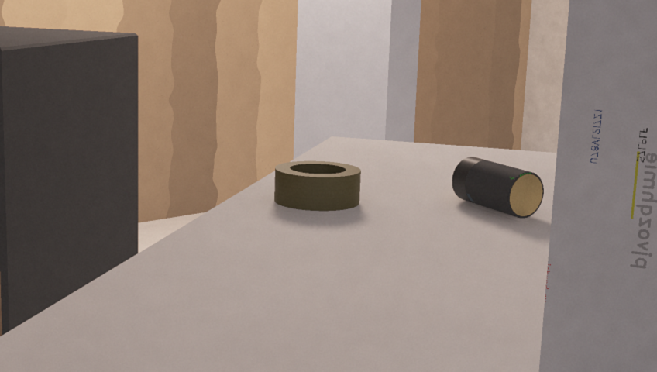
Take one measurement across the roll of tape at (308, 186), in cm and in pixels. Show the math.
True size ~ 4.8 cm
Opposite edges: (274, 186), (359, 186)
Apparent size = 359 - 274 = 85 px
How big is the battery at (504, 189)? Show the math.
True size ~ 5.5 cm
Opposite edges: (452, 175), (541, 199)
Apparent size = sqrt((541 - 452)**2 + (199 - 175)**2) = 92 px
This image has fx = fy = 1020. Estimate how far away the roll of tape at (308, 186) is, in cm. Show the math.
Distance from the camera = focal length * true size / apparent size = 1020 * 4.8 / 85 = 57.6 cm
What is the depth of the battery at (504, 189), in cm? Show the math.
Distance from the camera = focal length * true size / apparent size = 1020 * 5.5 / 92 = 61.0 cm
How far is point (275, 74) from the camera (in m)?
3.748
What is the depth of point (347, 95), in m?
2.315
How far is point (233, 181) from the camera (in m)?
3.699
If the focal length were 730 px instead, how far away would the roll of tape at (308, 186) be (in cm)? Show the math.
Distance from the camera = focal length * true size / apparent size = 730 * 4.8 / 85 = 41.2 cm
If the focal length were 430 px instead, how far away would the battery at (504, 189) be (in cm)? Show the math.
Distance from the camera = focal length * true size / apparent size = 430 * 5.5 / 92 = 25.7 cm
